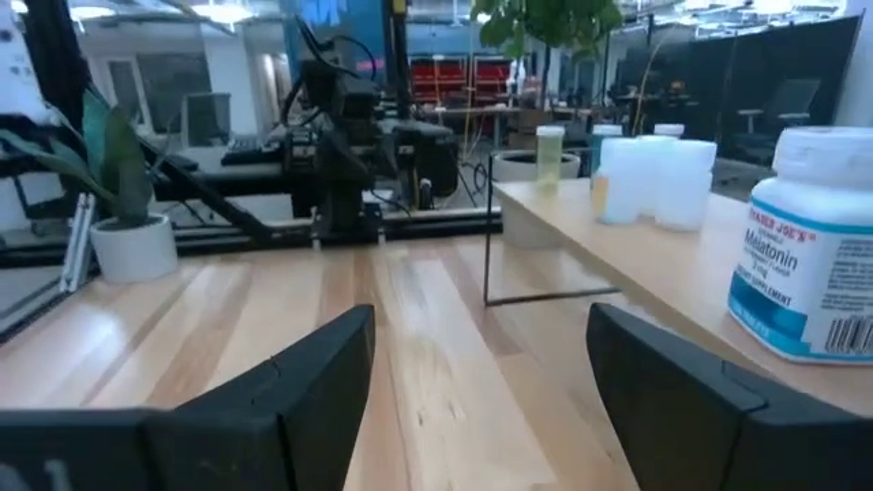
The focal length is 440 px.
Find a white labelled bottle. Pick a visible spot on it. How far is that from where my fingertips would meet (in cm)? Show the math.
Where the fingertips would meet: pixel (483, 324), depth ≈ 10.9 cm
White labelled bottle: pixel (805, 246), depth ≈ 15.3 cm
Ahead = object depth - fingertip depth = 15.3 - 10.9 = 4.4 cm
Right of the fingertips ≈ 11.8 cm
Down from the fingertips ≈ -2.0 cm
Total distance = sqrt(ahead^2 + right^2 + down^2) = sqrt(4.4^2 + 11.8^2 + (-2.0)^2) = 12.8 cm
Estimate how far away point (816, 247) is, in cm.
15.0
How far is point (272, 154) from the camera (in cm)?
126.0
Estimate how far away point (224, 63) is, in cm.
380.4
